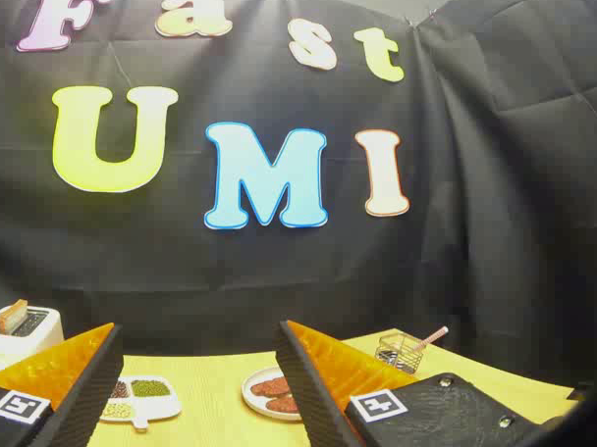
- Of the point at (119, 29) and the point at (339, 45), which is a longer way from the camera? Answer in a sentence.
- It would be the point at (339, 45).
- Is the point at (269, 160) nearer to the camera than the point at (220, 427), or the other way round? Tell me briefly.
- the point at (220, 427)
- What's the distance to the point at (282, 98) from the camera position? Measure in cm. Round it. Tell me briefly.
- 79 centimeters or so.
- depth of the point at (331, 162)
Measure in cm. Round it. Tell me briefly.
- About 85 centimeters from the camera.
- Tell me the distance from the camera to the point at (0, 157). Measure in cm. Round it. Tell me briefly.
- Maybe 46 centimeters.
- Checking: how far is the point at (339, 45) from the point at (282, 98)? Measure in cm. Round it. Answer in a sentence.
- It comes to 36 centimeters.
